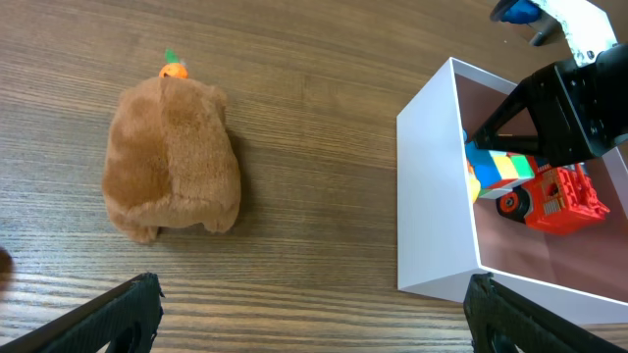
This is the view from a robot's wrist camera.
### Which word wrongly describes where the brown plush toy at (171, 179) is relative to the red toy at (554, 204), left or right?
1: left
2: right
2: right

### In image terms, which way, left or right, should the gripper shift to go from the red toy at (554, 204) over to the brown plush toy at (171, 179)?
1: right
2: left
2: left

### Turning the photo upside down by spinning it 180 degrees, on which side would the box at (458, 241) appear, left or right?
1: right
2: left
2: left

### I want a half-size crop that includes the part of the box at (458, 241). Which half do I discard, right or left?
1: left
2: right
1: left

